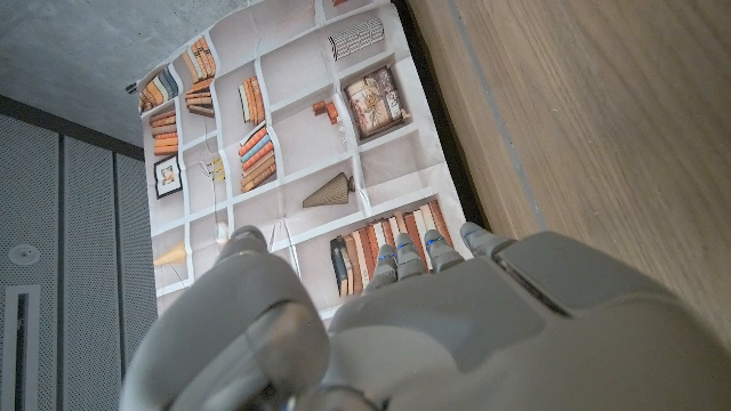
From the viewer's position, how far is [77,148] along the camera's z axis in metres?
1.196

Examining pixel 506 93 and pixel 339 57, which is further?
pixel 339 57

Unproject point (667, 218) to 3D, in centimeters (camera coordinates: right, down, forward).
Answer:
(16.6, 0.0, 14.0)

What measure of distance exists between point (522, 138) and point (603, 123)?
0.372 feet

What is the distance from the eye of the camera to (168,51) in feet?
3.375

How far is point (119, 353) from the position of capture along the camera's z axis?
1119 mm

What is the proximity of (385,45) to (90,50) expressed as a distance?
115.5 centimetres

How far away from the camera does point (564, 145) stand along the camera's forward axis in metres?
0.208

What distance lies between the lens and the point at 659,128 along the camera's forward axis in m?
0.130

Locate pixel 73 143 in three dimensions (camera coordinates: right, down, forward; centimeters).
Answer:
(-137.5, -32.3, 118.7)

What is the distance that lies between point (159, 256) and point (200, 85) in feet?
1.558

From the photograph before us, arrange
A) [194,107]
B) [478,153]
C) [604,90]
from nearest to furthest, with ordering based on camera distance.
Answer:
[604,90] → [478,153] → [194,107]

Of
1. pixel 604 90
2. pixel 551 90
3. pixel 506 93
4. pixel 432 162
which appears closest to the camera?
pixel 604 90

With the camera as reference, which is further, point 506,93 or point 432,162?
point 432,162

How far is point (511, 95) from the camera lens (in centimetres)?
26.8

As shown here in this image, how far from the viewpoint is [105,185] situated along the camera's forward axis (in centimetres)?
125.6

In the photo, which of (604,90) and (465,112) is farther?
(465,112)

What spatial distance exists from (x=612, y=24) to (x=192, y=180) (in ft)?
2.773

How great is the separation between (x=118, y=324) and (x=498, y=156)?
5.295 feet

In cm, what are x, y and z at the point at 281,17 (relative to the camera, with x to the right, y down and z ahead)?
(-24.5, -52.9, 72.6)

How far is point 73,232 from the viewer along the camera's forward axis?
109.2cm

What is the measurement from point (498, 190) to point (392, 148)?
253 mm

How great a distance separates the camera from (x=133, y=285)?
1232 millimetres
